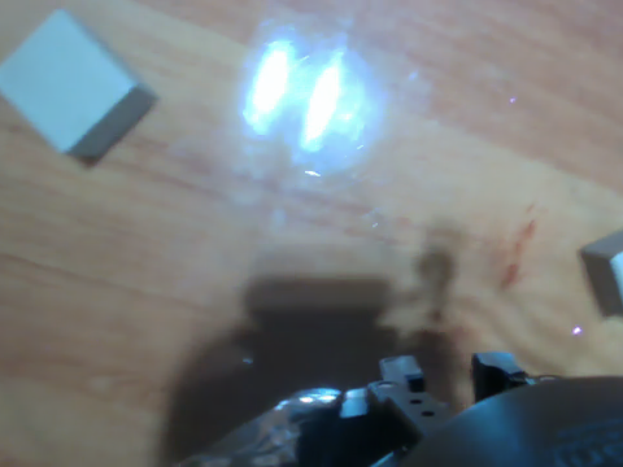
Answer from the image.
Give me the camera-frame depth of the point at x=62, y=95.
34.8 cm
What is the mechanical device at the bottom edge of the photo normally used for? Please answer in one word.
Gripping
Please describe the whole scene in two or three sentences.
A wood-grained surface is seen from above, with a pale block at the upper left and part of another at the right edge. Part of a dark gripper appears at the bottom, and a dark shadow falls on the surface beside it. Bright reflections of light appear near the top, and a faint reddish mark is visible towards the right.
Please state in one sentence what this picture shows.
The picture shows a robotic gripper above a wood-grained surface on which two pale blocks are visible, one of them cut off by the edge of the frame.
